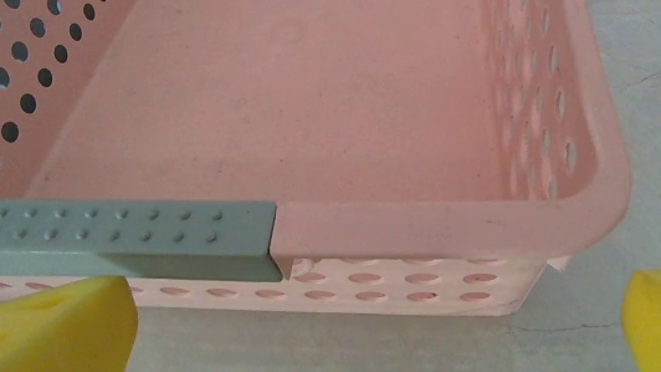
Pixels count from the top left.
The pink basket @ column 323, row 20: how far in front of the fingers, along the direction the hand points? 17.6 cm in the pointing direction.
Does the pink basket lie on the left-hand or right-hand side of the gripper? The answer is left.
